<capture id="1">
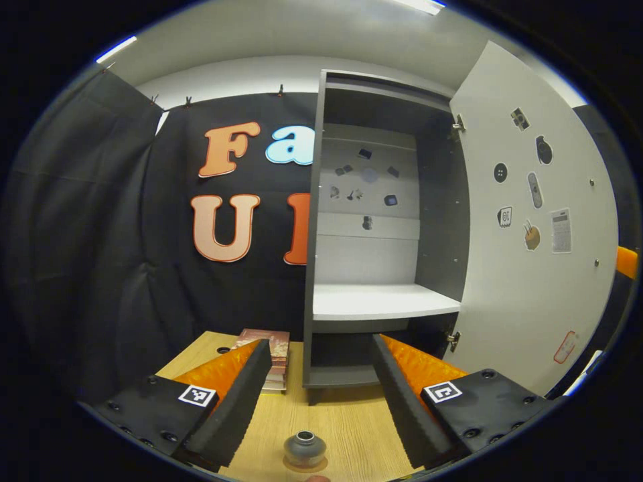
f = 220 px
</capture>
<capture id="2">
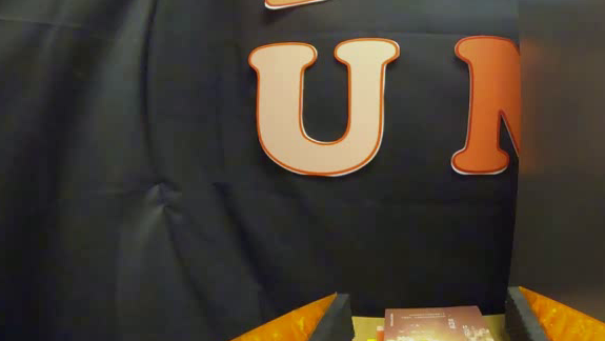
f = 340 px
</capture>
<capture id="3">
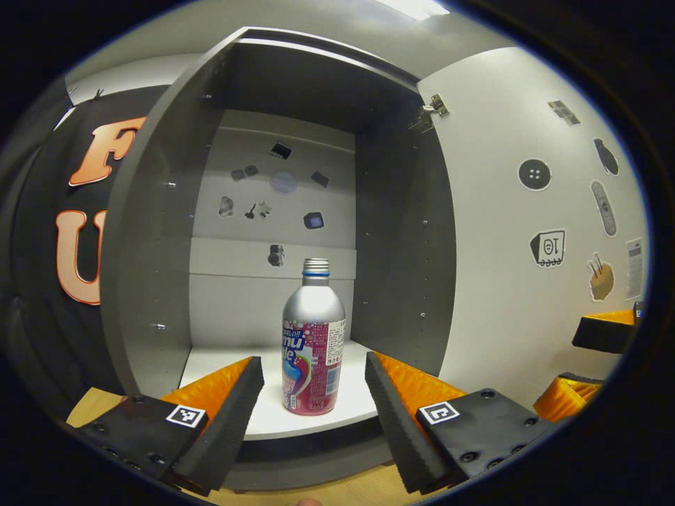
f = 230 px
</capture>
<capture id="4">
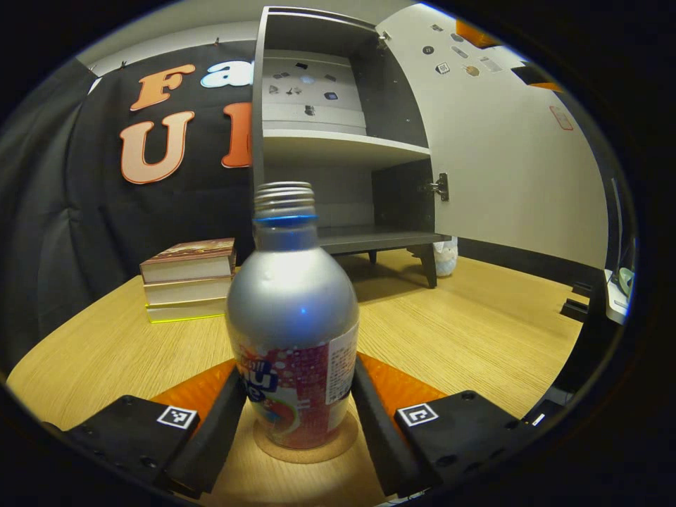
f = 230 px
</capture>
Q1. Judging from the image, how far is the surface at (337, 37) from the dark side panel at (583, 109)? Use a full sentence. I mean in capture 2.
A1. Going straight from the surface at (337, 37) to the dark side panel at (583, 109) covers 501 millimetres.

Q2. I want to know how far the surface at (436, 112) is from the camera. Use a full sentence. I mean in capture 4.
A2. The surface at (436, 112) lies at roughly 340 millimetres from the camera.

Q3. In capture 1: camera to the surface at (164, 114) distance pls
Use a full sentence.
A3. The surface at (164, 114) sits 716 millimetres from the camera.

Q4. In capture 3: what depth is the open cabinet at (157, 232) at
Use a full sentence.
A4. Seen from the camera, the open cabinet at (157, 232) lies at a depth of 160 millimetres.

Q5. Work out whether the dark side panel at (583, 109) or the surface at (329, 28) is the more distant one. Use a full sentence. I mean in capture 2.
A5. Between the dark side panel at (583, 109) and the surface at (329, 28), the more distant from the lens is the surface at (329, 28).

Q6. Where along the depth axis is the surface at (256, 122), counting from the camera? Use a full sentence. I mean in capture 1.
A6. From the lens, the surface at (256, 122) is about 795 millimetres away.

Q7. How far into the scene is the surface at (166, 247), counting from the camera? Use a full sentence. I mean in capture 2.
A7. Relative to the camera, the surface at (166, 247) sits at a depth of 719 millimetres.

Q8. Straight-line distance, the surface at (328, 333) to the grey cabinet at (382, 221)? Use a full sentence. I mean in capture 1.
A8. The grey cabinet at (382, 221) lies at a distance from the surface at (328, 333) of about 438 millimetres.

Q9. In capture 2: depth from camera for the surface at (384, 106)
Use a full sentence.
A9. From where the picture was taken, the surface at (384, 106) is about 607 millimetres away.

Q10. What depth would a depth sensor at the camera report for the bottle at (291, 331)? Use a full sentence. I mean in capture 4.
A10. The bottle at (291, 331) appears at a camera distance of 79 millimetres.

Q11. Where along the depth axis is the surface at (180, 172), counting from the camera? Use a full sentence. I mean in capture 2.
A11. The distance between the camera and the surface at (180, 172) comes out to 736 millimetres.

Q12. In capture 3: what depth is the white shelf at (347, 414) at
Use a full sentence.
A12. The white shelf at (347, 414) appears at a camera distance of 187 millimetres.

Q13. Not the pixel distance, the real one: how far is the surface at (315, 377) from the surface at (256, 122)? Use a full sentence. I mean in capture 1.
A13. In the real scene, the surface at (315, 377) and the surface at (256, 122) are separated by 1077 millimetres, point to point.

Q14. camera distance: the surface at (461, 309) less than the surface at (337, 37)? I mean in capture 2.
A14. Yes

